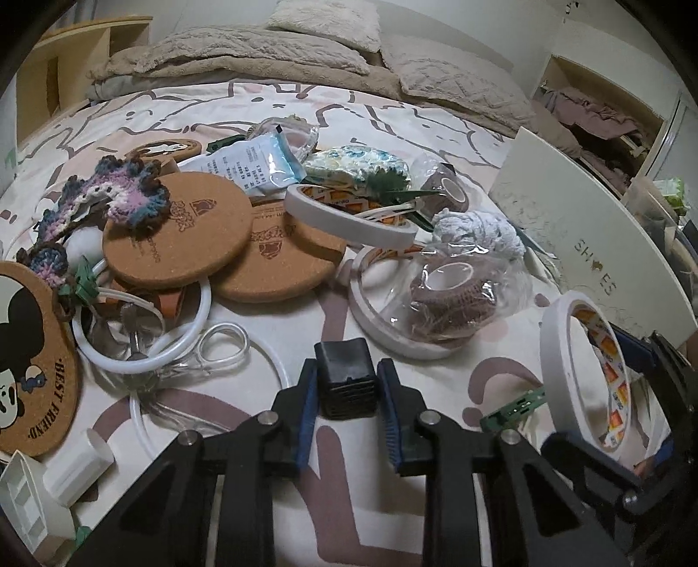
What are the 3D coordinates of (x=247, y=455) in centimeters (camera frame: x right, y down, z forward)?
(-2.7, 4.2, 6.0)

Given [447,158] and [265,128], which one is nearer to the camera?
[265,128]

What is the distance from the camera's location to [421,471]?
65 mm

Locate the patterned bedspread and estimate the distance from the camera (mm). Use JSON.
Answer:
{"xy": [437, 367], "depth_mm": 139}

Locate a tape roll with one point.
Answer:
(580,371)

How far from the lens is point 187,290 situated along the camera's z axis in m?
0.125

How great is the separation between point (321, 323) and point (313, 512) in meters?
0.095

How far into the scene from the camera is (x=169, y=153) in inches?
8.23

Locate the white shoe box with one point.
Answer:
[580, 235]

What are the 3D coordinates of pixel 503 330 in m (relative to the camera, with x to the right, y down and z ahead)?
(0.110, 0.022, 0.165)

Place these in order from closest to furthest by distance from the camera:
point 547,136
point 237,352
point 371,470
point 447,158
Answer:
point 371,470
point 237,352
point 447,158
point 547,136

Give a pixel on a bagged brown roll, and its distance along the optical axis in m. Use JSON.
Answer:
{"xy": [449, 297], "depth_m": 0.123}

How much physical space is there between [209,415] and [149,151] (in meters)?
0.296

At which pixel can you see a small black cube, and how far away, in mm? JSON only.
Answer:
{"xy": [346, 384], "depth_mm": 102}

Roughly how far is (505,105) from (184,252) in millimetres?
1105

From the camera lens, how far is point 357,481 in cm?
9.6

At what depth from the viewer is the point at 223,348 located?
0.121 metres

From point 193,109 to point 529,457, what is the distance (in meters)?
0.565

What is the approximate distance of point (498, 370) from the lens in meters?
0.144

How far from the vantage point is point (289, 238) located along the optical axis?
155mm

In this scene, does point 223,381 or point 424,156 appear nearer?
point 223,381

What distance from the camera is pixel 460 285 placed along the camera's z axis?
4.89 inches
